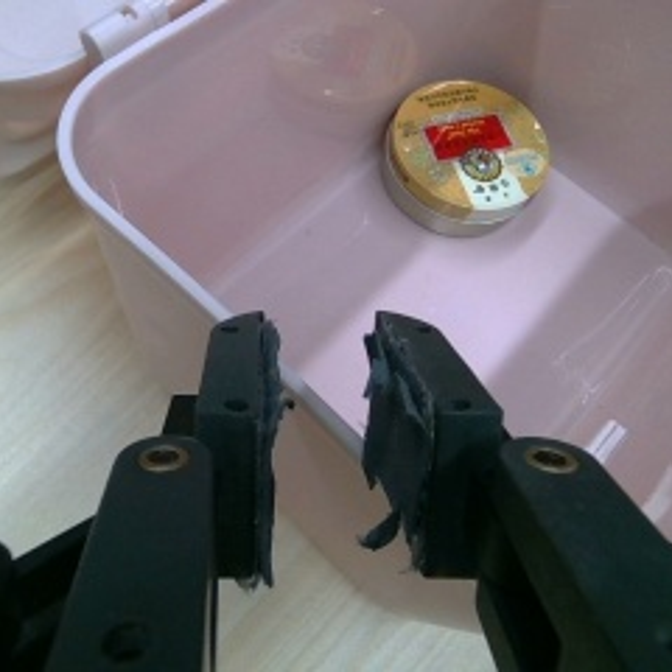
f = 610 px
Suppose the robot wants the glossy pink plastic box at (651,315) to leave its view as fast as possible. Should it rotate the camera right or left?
left
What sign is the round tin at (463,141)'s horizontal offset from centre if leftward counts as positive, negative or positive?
negative
